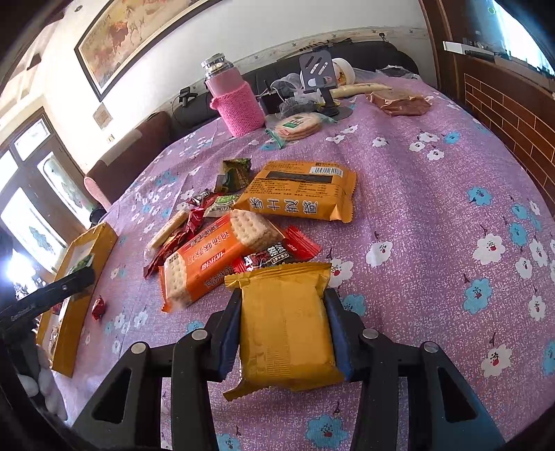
**Check whether the distance from the camera to pixel x=153, y=264 exceeds 30 centimetres. Yes or no?**
no

**Check whether the distance from the camera to the yellow pack at x=285, y=329 exceeds 20 centimetres. Yes or no?**
no

**Check whether the distance from the camera to the orange crackers at x=207, y=260 exceeds 10 centimetres. Yes or no?**
yes

**Check whether the distance from the camera to pixel x=455, y=151 exceeds 8.3 centimetres. Yes or no?**
yes

**Check whether the distance from the camera to pixel x=142, y=337 exceeds 28 centimetres. Yes or no?**
no

